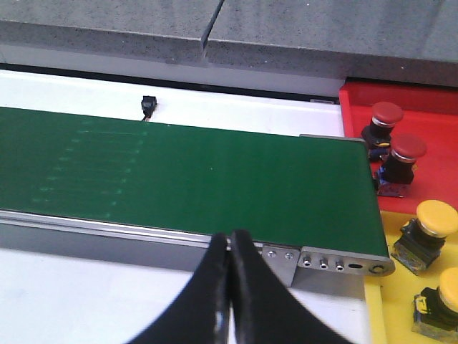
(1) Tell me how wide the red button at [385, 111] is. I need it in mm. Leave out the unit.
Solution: 35
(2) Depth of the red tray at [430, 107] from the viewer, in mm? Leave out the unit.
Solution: 548
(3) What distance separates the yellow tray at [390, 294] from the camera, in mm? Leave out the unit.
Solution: 353
